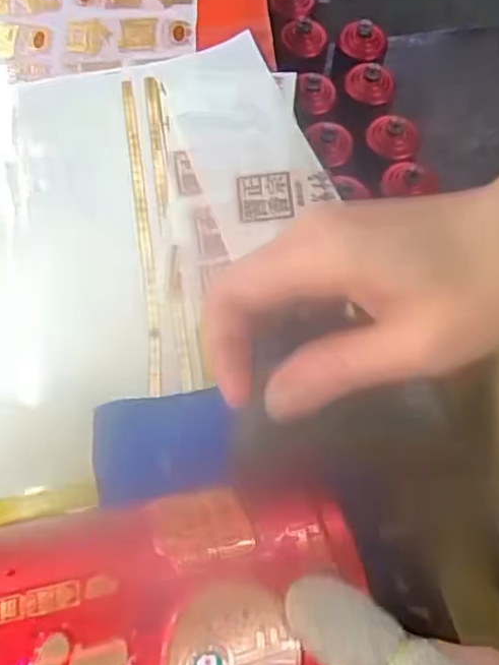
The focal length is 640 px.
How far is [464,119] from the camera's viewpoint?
1182 mm

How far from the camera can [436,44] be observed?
119.3 centimetres

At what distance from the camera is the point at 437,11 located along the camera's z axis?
1586 millimetres

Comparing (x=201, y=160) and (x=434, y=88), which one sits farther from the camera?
(x=434, y=88)

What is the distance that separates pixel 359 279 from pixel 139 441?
130 millimetres

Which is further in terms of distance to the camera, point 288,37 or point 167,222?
point 288,37

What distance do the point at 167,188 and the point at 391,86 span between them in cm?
72.4

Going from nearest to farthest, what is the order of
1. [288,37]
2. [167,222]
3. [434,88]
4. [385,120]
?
1. [167,222]
2. [385,120]
3. [288,37]
4. [434,88]

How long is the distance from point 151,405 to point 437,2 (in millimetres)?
1659

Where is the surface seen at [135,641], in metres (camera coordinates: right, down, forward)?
(-0.031, 0.083, 0.194)

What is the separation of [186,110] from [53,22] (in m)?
0.131

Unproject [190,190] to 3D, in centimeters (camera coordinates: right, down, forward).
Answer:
(-3.4, -8.6, 37.2)

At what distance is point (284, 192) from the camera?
14.50 inches

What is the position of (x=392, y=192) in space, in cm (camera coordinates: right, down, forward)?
(20.7, -20.7, 90.2)

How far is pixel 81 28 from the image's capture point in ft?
1.397

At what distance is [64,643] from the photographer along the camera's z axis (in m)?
0.190

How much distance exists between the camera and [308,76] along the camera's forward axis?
943 millimetres

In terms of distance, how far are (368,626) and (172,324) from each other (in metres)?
0.193

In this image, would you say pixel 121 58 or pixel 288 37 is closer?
pixel 121 58

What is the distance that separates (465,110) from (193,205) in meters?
0.998

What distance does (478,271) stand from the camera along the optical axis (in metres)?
0.217

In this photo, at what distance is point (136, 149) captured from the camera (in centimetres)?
38.4

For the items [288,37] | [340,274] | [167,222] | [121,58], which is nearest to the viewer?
[340,274]
